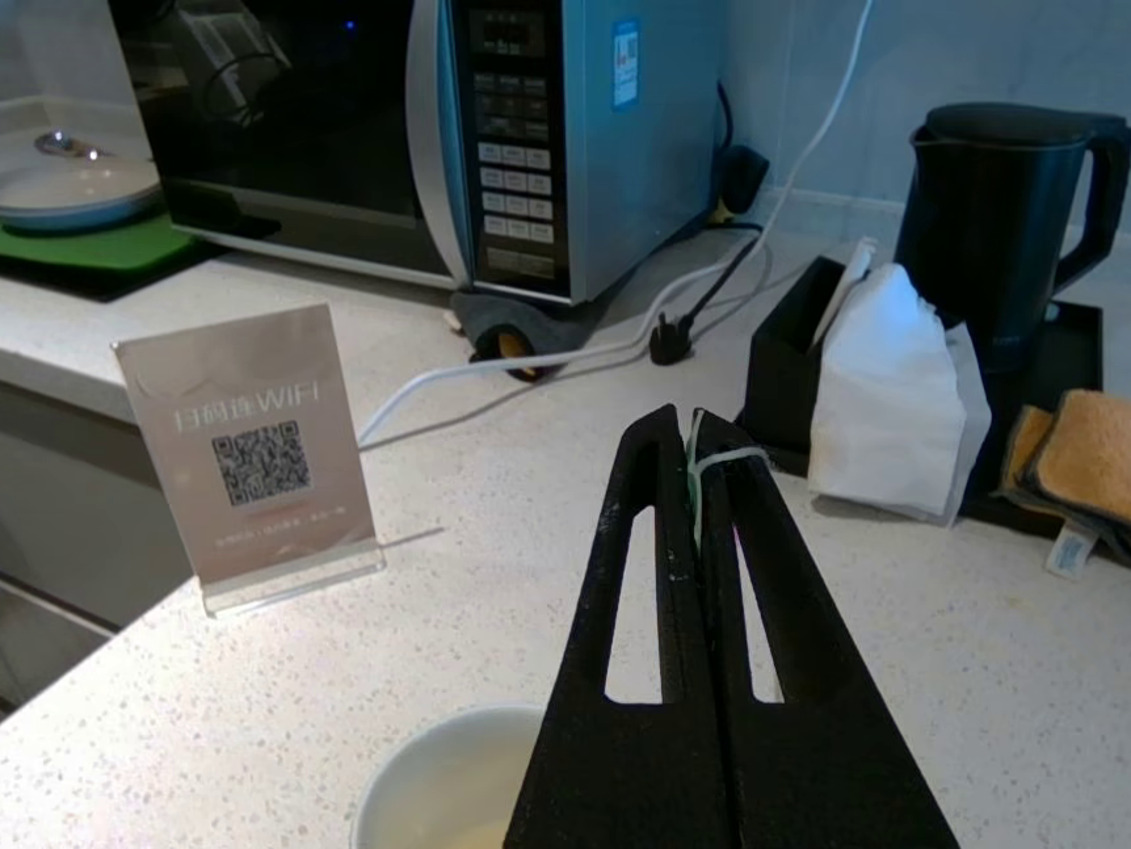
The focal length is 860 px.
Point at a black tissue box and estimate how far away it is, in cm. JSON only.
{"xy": [782, 381], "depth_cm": 53.9}
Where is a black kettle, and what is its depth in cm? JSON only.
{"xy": [999, 223], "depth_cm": 61.7}
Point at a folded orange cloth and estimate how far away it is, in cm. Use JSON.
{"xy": [1122, 479], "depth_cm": 51.7}
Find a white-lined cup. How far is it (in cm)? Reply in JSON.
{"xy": [415, 799], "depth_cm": 28.5}
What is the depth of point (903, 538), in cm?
52.0
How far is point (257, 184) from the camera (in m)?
0.79
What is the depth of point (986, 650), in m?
0.45
